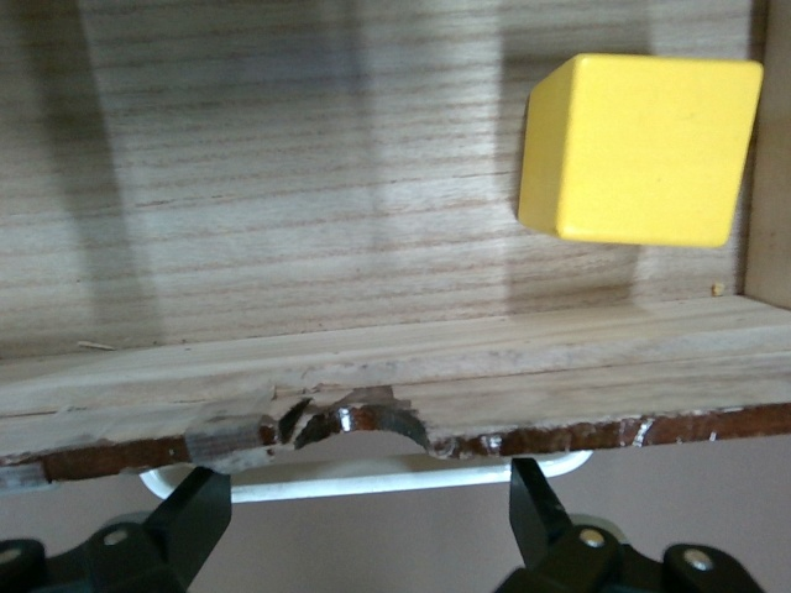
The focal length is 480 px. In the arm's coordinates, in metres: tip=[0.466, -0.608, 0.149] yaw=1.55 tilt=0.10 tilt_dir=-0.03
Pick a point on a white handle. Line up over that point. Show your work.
White handle: pixel (404, 472)
Spot straight below the gripper: (370, 470)
Gap right in the image ≈ 0.012 m
Gap up in the image ≈ -0.002 m
Image right, in the arm's axes = (cos(yaw), sin(yaw)) = (cos(1.55), sin(1.55)) = (0.021, 1.000)
Image up, in the arm's axes = (-sin(yaw), cos(yaw)) = (-1.000, 0.021)
Move = gap right × image right + gap up × image up = 0.012 × (0.021, 1.000) + (-0.002) × (-1.000, 0.021) = (0.002, 0.012) m
New position = tip + move = (0.466, -0.608) + (0.002, 0.012) = (0.468, -0.596) m
Length of the move = √(0.002² + 0.012²) = 0.012 m
Lined up before moving (within 0.02 m)? 0.012 < 0.02, so yes
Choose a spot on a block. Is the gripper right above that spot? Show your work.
Block: pixel (638, 138)
Spot straight below the gripper: (370, 470)
Gap right in the image ≈ 0.077 m
Gap up in the image ≈ 0.110 m
Image right, in the arm's axes = (cos(yaw), sin(yaw)) = (cos(1.55), sin(1.55)) = (0.021, 1.000)
Image up, in the arm's axes = (-sin(yaw), cos(yaw)) = (-1.000, 0.021)
Move = gap right × image right + gap up × image up = 0.077 × (0.021, 1.000) + 0.110 × (-1.000, 0.021) = (-0.108, 0.079) m
New position = tip + move = (0.466, -0.608) + (-0.108, 0.079) = (0.358, -0.529) m
Length of the move = √((-0.108)² + 0.079²) = 0.134 m
Lined up (within 0.02 m)? 0.134 ≥ 0.02, so no
